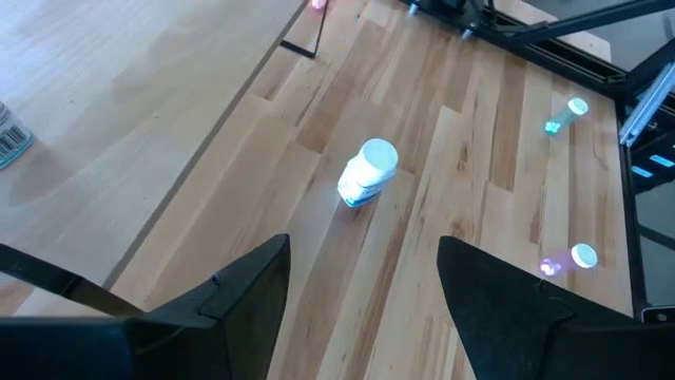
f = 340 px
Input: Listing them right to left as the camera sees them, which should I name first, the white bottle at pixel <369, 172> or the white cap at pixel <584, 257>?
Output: the white cap
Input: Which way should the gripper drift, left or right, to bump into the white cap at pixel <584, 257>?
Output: right
